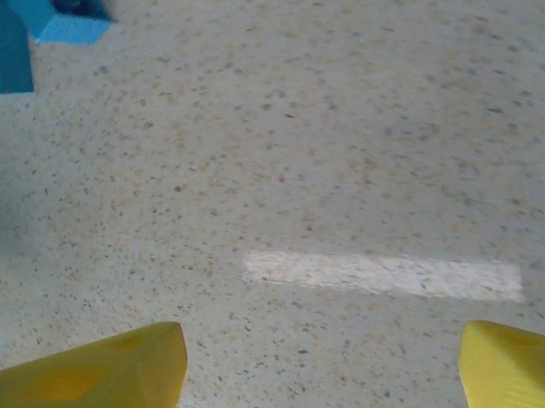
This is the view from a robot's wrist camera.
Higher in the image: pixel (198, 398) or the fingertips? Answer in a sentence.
In the image, the fingertips appear higher than pixel (198, 398).
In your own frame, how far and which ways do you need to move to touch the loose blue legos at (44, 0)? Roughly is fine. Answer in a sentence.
To land the fingertips on the loose blue legos at (44, 0), translate the gripper 121 millimeters to the left, 69 millimeters up and 127 millimeters forward.
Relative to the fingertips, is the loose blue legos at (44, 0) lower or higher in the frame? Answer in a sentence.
The loose blue legos at (44, 0) is higher in the frame.
